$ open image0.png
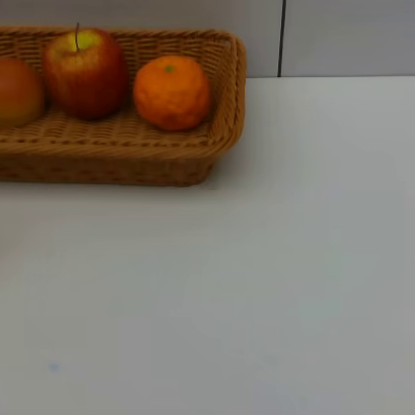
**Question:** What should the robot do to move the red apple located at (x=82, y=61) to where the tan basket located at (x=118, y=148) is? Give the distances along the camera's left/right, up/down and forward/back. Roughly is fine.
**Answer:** Right: 43 mm, down: 91 mm, back: 65 mm.

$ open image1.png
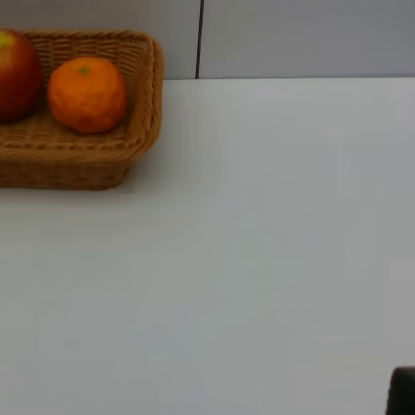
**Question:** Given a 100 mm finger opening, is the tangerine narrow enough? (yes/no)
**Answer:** Yes.

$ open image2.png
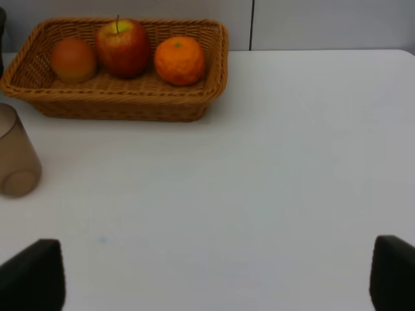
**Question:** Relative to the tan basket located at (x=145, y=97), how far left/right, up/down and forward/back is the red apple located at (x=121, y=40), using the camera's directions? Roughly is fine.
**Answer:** Left: 43 mm, up: 91 mm, forward: 65 mm.

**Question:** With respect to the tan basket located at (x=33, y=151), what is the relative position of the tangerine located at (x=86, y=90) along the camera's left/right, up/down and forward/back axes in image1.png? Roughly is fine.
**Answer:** Right: 39 mm, up: 66 mm, forward: 64 mm.

